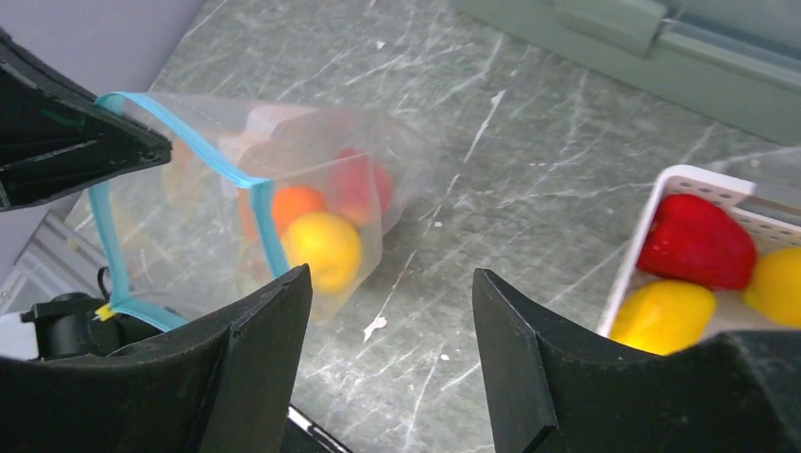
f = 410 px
Distance from the claw tips to the white basket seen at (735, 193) is estimated at 32 cm.
